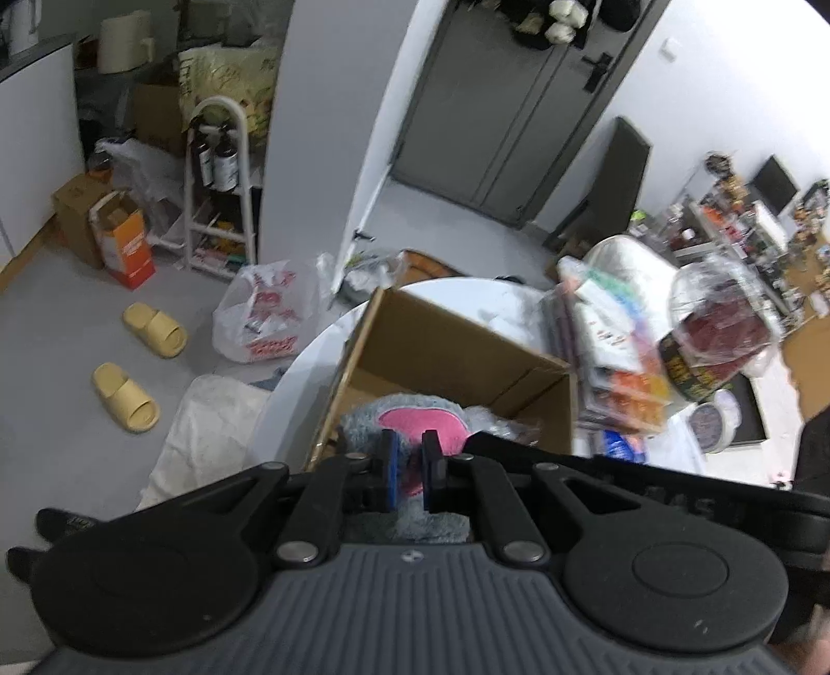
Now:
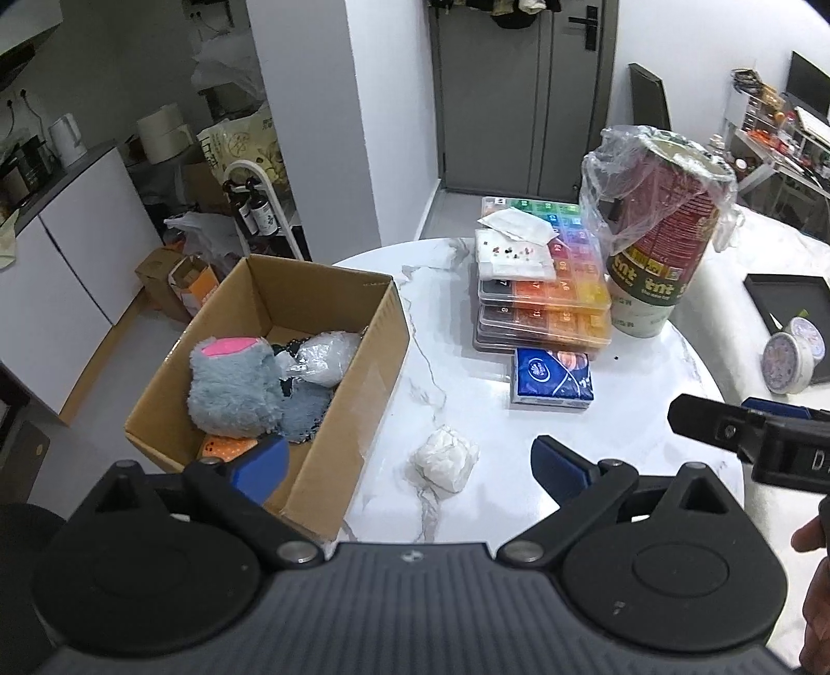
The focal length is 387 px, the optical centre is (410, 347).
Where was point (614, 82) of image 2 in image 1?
[596, 128]
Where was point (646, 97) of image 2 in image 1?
[627, 155]
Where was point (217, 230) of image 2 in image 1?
[154, 168]
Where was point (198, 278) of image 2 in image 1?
[125, 221]
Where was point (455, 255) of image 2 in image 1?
[524, 308]
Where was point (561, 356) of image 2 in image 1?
[629, 439]
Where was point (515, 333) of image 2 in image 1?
[606, 418]
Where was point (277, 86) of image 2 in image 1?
[304, 27]
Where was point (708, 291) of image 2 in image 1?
hidden
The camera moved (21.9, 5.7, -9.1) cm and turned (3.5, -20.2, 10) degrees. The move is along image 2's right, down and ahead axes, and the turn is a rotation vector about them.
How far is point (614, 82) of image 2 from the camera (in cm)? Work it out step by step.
Match in image 1: (596, 128)
Lens distortion: too large to triangulate
Depth: about 118.8 cm
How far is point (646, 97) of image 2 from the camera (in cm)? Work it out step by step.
Match in image 1: (627, 155)
Lens distortion: too large to triangulate
Depth: about 101.3 cm
